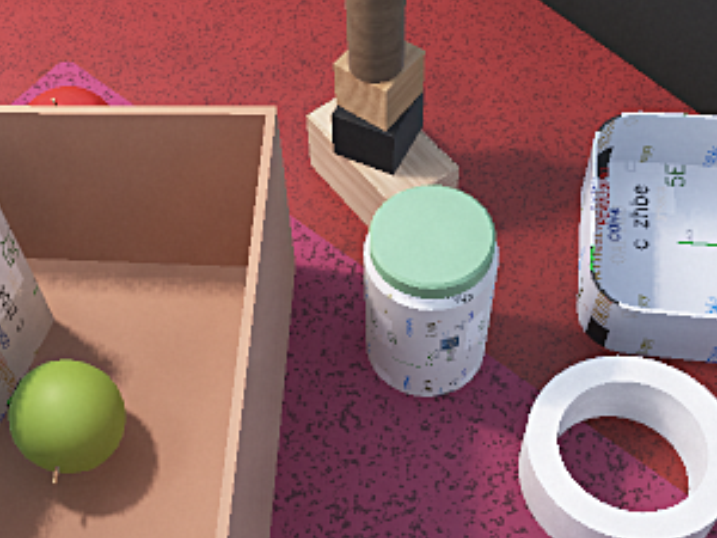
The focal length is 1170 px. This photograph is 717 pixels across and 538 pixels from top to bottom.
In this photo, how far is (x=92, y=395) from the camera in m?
0.674

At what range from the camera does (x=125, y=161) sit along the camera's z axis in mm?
692

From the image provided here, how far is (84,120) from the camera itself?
0.659 m

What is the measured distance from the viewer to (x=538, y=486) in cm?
67.5

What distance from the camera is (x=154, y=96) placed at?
2.874 ft

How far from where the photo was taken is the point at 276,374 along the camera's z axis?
702 mm

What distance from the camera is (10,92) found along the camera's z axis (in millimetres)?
883

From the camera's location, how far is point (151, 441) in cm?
72.9
